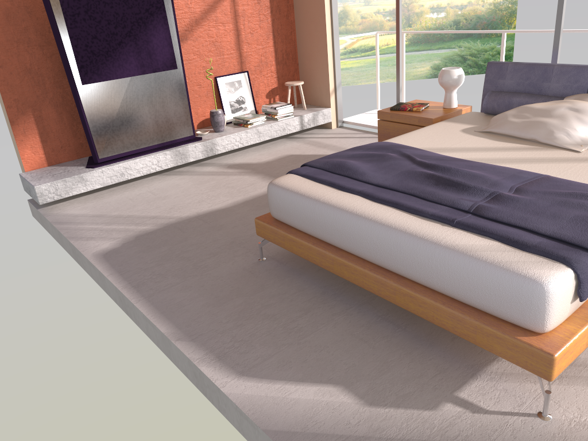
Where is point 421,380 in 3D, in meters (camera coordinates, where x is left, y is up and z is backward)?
(-0.57, -0.71, -2.26)

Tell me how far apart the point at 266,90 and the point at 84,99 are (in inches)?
95.5

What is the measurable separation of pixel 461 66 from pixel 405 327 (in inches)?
875

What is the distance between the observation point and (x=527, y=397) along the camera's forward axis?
212 centimetres

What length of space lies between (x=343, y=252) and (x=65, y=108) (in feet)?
11.8

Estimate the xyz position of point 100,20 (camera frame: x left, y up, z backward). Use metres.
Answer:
(1.75, 1.81, -4.62)

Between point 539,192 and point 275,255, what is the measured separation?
168 centimetres

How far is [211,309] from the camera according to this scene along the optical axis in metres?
2.93

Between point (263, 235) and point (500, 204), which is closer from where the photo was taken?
point (500, 204)

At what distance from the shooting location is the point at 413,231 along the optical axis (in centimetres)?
236

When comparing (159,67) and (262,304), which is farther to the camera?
(159,67)

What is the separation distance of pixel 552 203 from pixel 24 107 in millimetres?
4546

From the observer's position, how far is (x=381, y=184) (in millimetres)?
2871

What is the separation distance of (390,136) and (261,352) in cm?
279

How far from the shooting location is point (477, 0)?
21.4 m

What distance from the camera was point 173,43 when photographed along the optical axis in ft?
16.7

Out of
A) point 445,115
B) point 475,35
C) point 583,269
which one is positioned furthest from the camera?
point 475,35

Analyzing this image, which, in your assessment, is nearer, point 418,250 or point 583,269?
point 583,269

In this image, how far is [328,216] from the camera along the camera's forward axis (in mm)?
2756

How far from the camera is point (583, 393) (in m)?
2.11

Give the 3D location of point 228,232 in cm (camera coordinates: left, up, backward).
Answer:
(50, -9, -389)

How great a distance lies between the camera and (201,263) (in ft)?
11.4

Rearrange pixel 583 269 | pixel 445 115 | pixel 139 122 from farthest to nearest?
pixel 139 122 > pixel 445 115 > pixel 583 269
